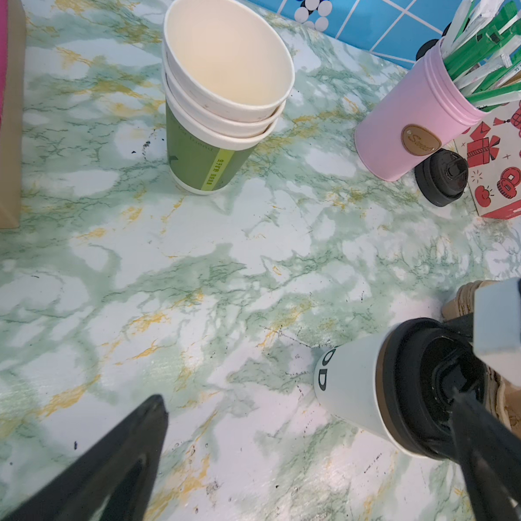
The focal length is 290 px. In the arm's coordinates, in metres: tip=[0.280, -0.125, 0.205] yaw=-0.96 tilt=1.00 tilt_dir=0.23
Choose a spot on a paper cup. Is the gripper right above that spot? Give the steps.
Paper cup: at (230, 60)
Spot straight below the gripper: (190, 395)
Error right in the picture ≈ -0.027 m, ignoring height (the point only appears right of the landing spot because of the viewpoint)
Error up in the picture ≈ 0.236 m
Picture right, in the arm's axes = (cos(yaw), sin(yaw)) = (cos(-0.96), sin(-0.96)) = (0.574, -0.819)
Picture up, in the arm's axes = (-sin(yaw), cos(yaw)) = (0.819, 0.574)
Move = error right * picture right + error up * picture up = -0.027 * (0.574, -0.819) + 0.236 * (0.819, 0.574) = (0.178, 0.158) m
Goal = tip + move = (0.280, -0.125) + (0.178, 0.158) = (0.458, 0.033) m
Distance to move = sqrt(0.178^2 + 0.158^2) = 0.238 m
Lined up (within 0.02 m)? 0.238 >= 0.02, so no
